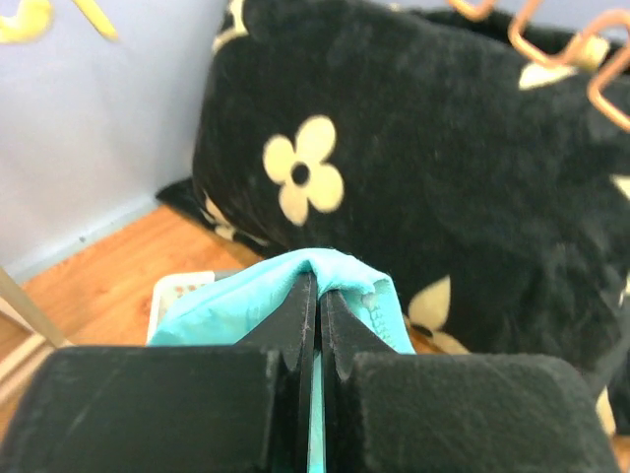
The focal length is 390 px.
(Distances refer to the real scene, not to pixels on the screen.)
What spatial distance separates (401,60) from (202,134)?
27.9 centimetres

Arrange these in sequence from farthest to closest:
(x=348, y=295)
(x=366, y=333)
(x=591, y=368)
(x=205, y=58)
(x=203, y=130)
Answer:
(x=205, y=58) > (x=203, y=130) > (x=591, y=368) > (x=348, y=295) > (x=366, y=333)

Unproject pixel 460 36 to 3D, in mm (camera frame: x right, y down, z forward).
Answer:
(137, -200, 376)

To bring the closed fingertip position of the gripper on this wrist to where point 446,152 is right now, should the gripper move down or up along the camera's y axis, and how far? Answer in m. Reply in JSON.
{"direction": "up", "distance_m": 0.095}

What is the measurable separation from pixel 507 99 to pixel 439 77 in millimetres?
63

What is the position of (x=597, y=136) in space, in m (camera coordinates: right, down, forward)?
(0.216, -0.081, 0.297)

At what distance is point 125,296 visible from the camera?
1.700 feet

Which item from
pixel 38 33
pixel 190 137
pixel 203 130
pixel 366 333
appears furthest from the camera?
pixel 190 137

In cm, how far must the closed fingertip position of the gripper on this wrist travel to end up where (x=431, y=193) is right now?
22.3

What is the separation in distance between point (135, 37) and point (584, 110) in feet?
1.726

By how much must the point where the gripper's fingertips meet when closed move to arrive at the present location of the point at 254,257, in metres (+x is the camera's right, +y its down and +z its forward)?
(-0.099, 0.008, 0.429)

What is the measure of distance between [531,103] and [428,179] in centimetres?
10.3

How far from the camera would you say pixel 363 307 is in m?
0.146

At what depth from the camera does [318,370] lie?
9.6 centimetres

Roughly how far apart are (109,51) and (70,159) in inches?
6.04

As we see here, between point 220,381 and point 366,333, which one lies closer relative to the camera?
point 220,381

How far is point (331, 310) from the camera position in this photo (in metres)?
0.107

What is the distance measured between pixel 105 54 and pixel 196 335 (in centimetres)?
49.5

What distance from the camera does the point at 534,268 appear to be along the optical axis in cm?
31.0

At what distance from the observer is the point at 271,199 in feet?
1.467

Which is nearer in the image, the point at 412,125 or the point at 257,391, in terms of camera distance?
the point at 257,391

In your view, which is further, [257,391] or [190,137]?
[190,137]

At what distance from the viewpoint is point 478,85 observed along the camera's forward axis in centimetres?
33.6

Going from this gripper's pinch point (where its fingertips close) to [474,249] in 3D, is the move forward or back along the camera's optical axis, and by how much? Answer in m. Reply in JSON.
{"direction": "forward", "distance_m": 0.180}

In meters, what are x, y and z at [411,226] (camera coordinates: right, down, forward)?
(0.084, -0.013, 0.355)

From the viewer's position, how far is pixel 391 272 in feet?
1.273

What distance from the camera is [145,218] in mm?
618
